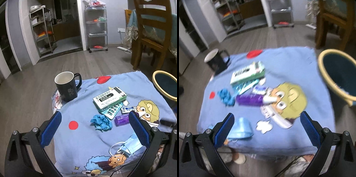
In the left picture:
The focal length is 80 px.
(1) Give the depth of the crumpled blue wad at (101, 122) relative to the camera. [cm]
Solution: 25.7 cm
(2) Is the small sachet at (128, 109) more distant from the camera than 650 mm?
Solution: nope
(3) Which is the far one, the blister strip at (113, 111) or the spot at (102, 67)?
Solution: the spot at (102, 67)
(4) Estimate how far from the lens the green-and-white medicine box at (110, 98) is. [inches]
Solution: 12.9 in
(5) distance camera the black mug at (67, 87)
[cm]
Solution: 31.0 cm
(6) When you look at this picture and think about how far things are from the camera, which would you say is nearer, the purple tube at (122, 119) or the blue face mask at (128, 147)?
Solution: the blue face mask
